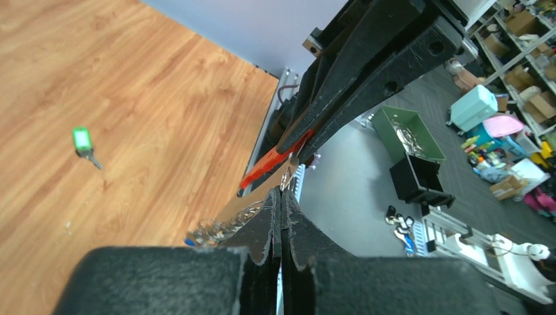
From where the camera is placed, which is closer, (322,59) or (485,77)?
(322,59)

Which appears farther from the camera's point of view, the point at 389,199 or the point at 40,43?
the point at 389,199

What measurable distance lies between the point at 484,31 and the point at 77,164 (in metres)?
6.271

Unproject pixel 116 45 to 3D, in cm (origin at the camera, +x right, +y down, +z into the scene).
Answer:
(-36.7, -25.2, 61.7)

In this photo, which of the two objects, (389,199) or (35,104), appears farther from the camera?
(389,199)

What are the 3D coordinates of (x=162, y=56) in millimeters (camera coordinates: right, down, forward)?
(-283, -244, 664)

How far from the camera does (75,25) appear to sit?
59.3cm

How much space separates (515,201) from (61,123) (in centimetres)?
395.3

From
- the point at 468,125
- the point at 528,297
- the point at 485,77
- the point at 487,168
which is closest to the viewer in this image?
the point at 528,297

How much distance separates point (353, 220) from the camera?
65.9cm

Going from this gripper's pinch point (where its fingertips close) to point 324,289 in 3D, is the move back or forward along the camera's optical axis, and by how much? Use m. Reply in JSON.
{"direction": "back", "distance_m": 0.115}

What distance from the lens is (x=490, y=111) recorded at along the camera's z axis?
10.091 ft

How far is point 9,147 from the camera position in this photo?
16.35 inches

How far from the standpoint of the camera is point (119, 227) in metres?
0.426

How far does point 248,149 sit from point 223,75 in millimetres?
232

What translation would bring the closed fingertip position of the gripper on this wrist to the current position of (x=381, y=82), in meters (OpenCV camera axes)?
(0.062, -0.065, 0.024)

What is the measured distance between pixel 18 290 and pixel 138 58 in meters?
0.480

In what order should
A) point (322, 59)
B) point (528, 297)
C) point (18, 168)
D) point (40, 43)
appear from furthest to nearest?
point (528, 297) > point (40, 43) > point (18, 168) > point (322, 59)

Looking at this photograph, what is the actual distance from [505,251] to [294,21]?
876 mm

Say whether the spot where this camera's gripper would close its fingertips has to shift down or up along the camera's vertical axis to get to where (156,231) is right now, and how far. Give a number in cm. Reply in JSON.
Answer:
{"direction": "down", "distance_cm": 9.6}

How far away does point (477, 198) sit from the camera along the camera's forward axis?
2713mm

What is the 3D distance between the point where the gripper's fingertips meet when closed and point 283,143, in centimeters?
5.3

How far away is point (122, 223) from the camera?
0.432 m

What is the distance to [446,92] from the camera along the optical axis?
3955 mm

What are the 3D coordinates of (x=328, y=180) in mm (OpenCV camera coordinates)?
(112, 49, 694)

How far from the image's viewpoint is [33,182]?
0.405 m

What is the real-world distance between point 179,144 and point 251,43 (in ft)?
1.409
